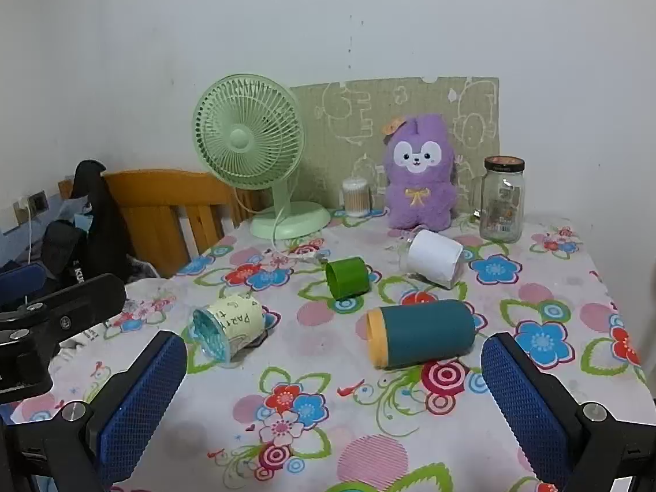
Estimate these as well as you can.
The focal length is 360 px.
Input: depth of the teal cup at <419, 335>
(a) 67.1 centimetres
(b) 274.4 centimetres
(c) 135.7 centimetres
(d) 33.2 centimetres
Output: d
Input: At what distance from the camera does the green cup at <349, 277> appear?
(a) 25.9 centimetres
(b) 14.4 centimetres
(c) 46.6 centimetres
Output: c
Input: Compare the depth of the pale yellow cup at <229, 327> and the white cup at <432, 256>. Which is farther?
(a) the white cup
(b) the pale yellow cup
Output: a
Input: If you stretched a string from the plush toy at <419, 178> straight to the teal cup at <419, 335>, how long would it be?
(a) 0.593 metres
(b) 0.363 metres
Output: b
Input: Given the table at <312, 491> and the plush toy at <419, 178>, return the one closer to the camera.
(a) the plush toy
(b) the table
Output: b
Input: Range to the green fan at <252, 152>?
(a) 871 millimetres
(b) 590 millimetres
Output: b
